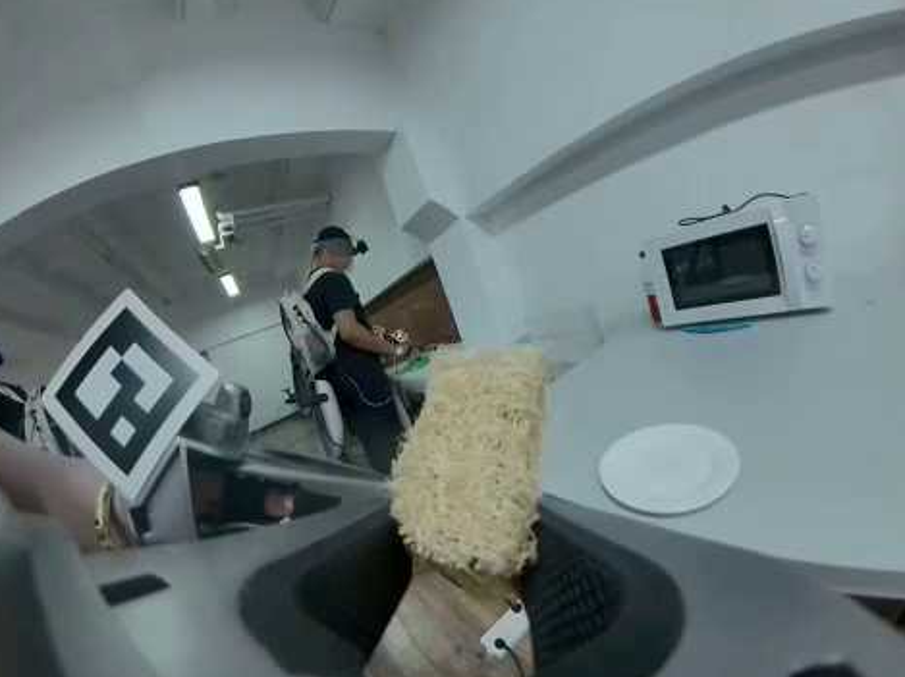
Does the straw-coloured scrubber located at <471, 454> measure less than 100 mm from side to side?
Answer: yep
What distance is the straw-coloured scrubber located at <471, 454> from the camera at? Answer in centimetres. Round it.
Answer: I'd estimate 10 cm.
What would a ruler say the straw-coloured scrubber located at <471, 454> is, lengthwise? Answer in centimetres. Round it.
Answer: Probably 8 cm.
